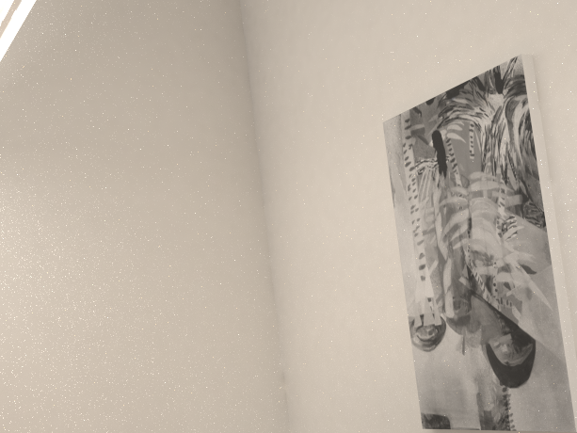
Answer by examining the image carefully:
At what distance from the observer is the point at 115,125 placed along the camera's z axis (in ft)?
12.7

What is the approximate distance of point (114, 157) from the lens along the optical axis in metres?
3.84

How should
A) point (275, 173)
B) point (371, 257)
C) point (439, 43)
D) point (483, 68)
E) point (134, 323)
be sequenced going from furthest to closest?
point (275, 173), point (134, 323), point (371, 257), point (439, 43), point (483, 68)

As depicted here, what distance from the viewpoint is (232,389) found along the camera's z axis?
3.89m

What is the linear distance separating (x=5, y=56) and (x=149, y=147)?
28.4 inches

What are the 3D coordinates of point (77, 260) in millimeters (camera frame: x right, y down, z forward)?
(-918, 192, 3655)

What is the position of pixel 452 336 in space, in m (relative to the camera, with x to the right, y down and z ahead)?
(0.58, 0.43, 2.93)

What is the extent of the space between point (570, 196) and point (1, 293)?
2.28m

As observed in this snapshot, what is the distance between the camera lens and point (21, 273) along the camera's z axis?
3521mm

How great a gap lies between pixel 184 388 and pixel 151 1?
6.05 ft

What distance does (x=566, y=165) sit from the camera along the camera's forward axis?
2557 mm

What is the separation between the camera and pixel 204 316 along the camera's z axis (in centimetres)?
390

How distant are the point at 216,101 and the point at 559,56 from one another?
198cm

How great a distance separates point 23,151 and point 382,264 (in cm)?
161

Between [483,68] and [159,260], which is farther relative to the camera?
[159,260]

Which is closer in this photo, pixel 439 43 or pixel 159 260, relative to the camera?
pixel 439 43

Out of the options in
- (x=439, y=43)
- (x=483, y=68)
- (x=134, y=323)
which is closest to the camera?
(x=483, y=68)

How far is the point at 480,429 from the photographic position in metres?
2.81

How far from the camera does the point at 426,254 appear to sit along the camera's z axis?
3045 millimetres

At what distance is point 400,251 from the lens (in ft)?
10.4

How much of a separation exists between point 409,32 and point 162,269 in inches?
60.6

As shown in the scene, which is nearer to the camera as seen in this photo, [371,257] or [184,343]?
[371,257]

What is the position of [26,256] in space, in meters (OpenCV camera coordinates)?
(-1.10, 0.17, 3.55)
